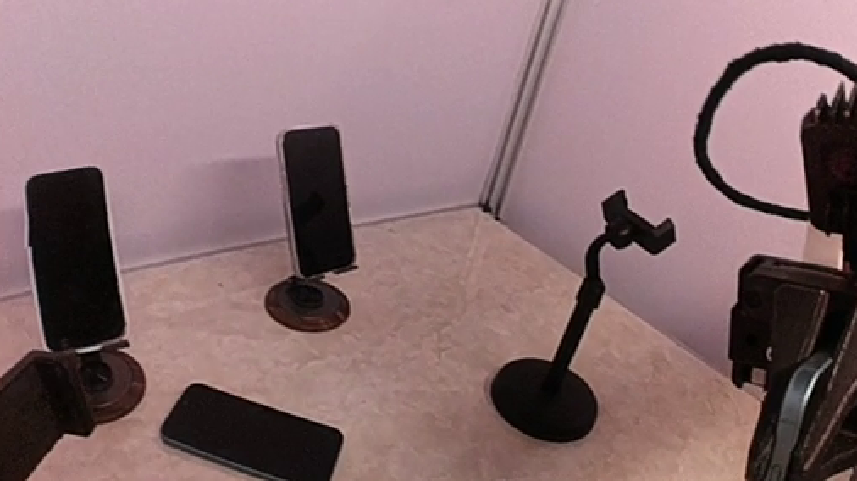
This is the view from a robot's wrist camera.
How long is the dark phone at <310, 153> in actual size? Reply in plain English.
About 143 millimetres, I think.
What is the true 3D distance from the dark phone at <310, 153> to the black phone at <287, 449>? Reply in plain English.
It's about 281 millimetres.
